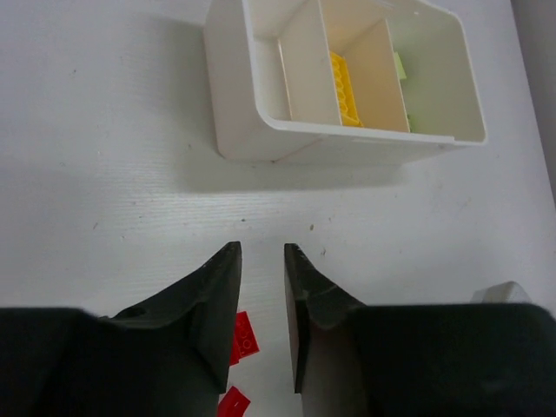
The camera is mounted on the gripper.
[INFO] estimated depth of the yellow lego at 343,86: 33.8 cm
[INFO] Euclidean distance the yellow lego at 343,86 to pixel 160,229: 22.4 cm
[INFO] dist pixel 539,156 to pixel 512,89: 13.4 cm
[INFO] range to pixel 512,89: 60.9 cm
[INFO] camera depth of pixel 539,156: 62.1 cm
[INFO] pixel 328,188 depth value: 33.9 cm
